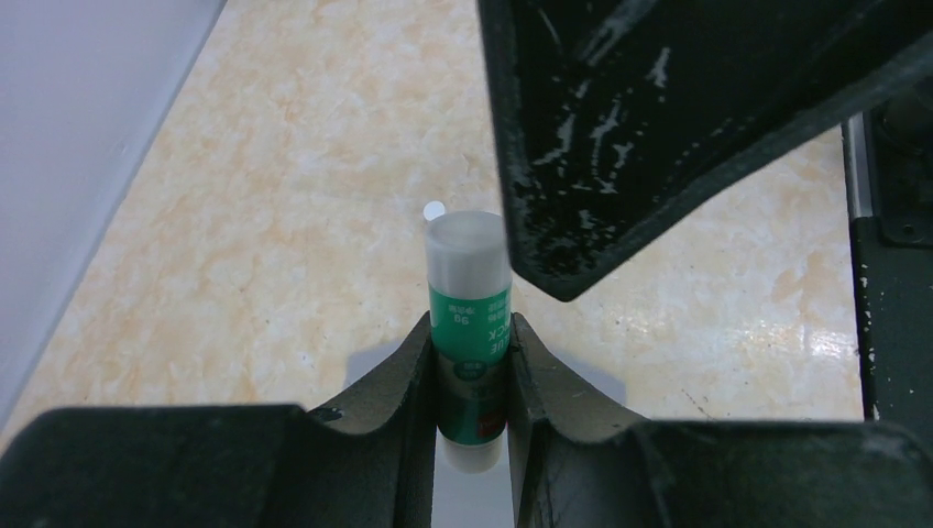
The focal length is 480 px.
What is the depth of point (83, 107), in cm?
51.9
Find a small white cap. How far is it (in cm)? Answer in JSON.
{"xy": [471, 459], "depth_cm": 13.0}
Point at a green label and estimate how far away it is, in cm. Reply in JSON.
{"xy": [471, 323], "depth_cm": 10.5}
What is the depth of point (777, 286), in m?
0.344
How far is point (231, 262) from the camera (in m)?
0.466
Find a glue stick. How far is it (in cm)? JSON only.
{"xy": [468, 253], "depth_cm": 9.6}
